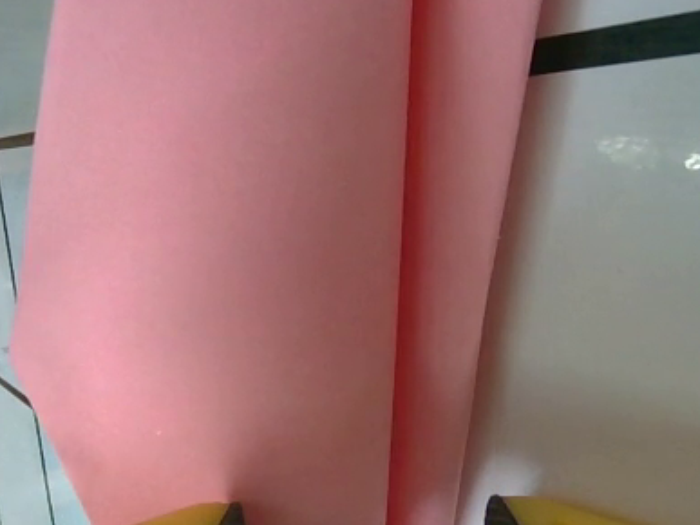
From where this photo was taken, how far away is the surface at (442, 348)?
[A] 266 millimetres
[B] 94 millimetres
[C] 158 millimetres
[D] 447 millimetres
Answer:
B
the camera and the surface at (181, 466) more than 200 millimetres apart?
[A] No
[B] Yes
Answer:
A
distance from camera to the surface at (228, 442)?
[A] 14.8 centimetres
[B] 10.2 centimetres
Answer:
B
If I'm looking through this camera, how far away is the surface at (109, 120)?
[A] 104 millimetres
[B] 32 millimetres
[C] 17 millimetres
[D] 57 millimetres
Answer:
A
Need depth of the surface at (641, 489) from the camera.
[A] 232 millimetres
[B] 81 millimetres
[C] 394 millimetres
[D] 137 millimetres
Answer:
B
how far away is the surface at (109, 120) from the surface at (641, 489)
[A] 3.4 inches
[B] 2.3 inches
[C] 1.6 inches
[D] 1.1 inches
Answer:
A
